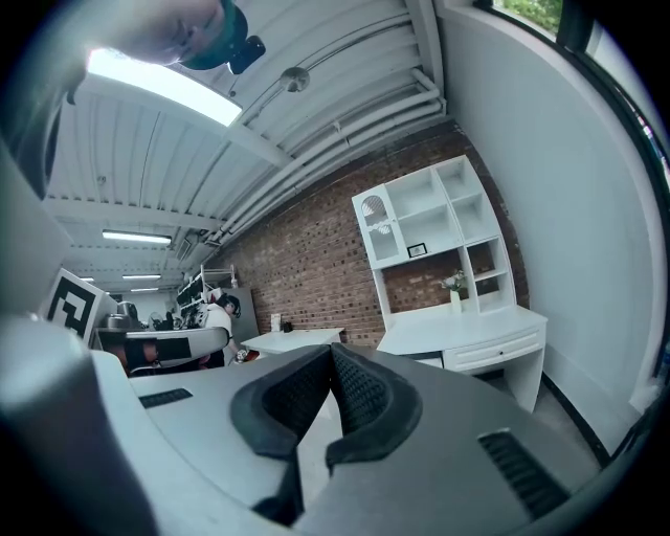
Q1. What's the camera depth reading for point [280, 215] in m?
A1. 2.19 m.

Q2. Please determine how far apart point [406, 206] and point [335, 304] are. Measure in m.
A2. 1.23 m.

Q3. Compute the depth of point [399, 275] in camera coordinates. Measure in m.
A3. 1.40 m.

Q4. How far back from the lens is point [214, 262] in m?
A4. 3.26 m.

